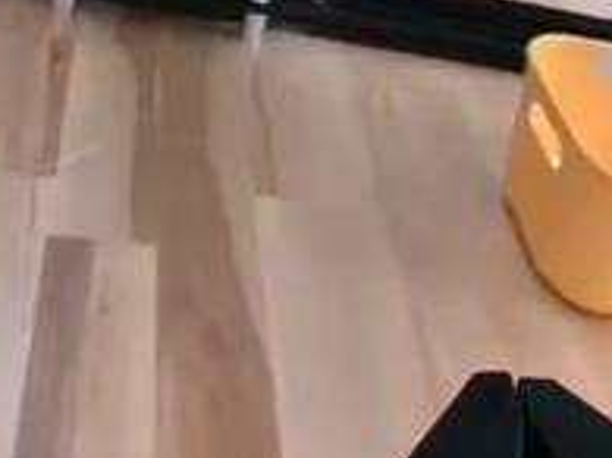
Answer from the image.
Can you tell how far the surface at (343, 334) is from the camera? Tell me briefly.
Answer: 419 millimetres or so.
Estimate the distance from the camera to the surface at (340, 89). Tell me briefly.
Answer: 584 millimetres from the camera.
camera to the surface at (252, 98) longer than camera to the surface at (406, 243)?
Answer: Yes
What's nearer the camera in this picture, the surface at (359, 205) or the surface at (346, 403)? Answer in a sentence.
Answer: It's the surface at (346, 403).
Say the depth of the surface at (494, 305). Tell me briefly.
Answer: About 457 millimetres from the camera.
